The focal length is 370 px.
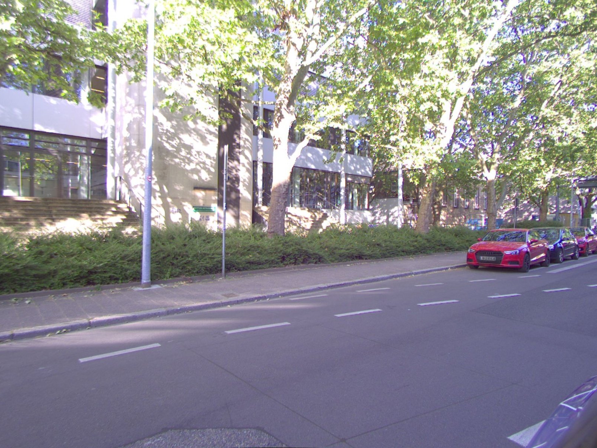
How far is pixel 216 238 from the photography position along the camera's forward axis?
10694mm

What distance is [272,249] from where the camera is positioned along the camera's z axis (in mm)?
10710

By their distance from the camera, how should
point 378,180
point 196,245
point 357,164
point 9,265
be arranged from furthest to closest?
point 378,180 > point 357,164 > point 196,245 > point 9,265

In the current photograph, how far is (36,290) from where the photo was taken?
6618mm

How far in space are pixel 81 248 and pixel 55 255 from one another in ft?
1.91

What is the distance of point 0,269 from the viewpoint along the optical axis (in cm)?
615

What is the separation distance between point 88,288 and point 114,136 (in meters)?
10.7

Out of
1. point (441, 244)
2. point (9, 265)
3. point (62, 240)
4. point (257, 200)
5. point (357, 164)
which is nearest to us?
point (9, 265)

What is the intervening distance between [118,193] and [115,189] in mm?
296

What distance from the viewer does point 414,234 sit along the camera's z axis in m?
16.5

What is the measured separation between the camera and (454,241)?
59.8 feet

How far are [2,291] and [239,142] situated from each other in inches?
553

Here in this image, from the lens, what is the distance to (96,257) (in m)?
7.74

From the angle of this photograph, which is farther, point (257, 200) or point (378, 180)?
point (378, 180)

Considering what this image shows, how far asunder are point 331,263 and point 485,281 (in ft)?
14.3

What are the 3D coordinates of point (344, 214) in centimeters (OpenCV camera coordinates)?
(323, -67, 2653)

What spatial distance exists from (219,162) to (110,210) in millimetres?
5798

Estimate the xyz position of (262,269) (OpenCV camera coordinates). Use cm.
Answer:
(-99, 120, 1018)

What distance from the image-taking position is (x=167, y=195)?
16518mm

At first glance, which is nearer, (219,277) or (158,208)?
(219,277)

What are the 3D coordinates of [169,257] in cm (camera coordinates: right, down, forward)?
(-314, 77, 884)

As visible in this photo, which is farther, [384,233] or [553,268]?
[384,233]

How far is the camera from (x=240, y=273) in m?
9.67
